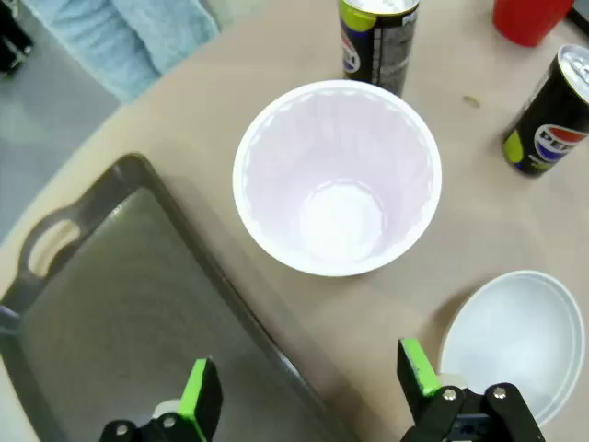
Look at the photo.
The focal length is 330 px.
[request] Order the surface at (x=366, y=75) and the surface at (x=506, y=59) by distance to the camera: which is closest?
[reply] the surface at (x=366, y=75)
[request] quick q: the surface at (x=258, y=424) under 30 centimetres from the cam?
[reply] yes
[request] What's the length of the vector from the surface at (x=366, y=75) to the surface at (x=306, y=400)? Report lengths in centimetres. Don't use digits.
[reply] twenty-three centimetres
